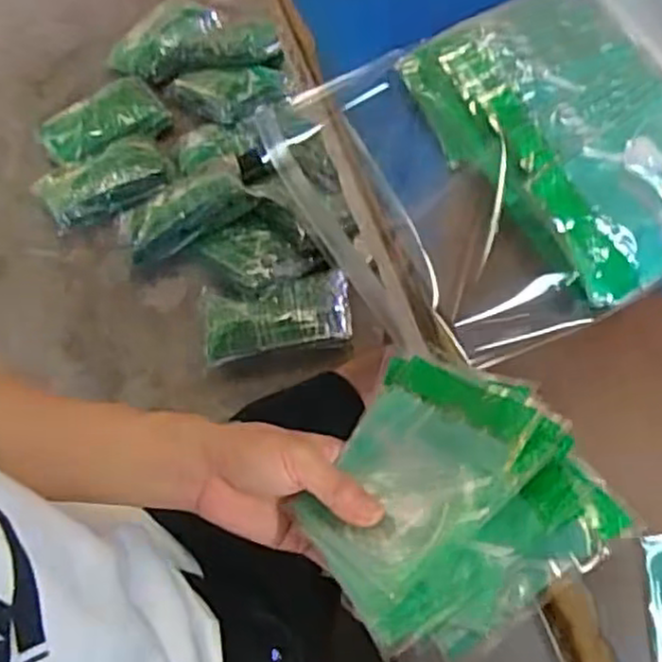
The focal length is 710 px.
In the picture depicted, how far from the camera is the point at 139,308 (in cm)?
140.7

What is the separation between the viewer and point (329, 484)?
419 millimetres

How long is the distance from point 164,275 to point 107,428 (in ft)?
3.28

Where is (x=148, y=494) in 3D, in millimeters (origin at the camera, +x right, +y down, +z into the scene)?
(-116, 104, 452)

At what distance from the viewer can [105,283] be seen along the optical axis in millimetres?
1438

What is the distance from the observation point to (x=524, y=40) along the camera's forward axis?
1.832ft

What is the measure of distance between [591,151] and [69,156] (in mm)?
1335

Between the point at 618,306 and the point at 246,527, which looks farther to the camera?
the point at 618,306

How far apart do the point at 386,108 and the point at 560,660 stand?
0.44m

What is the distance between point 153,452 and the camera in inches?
17.87

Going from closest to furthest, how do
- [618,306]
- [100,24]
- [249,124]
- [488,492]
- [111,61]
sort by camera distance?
[488,492] → [618,306] → [249,124] → [111,61] → [100,24]

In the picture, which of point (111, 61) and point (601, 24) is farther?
point (111, 61)

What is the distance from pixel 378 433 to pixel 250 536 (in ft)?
0.35

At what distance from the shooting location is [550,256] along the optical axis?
53.1cm

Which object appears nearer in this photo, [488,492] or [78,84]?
[488,492]

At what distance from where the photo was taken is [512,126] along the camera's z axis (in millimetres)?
529

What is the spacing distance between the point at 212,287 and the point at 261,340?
18.2 centimetres

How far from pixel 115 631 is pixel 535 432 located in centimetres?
25.6

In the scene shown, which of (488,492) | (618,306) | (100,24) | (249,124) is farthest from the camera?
(100,24)

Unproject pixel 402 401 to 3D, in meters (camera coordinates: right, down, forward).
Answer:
(0.047, 0.047, 0.469)

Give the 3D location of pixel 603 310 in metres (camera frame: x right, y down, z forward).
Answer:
(0.192, -0.014, 0.499)

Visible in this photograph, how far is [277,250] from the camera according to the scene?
1.36 m

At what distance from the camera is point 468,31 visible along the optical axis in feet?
1.89
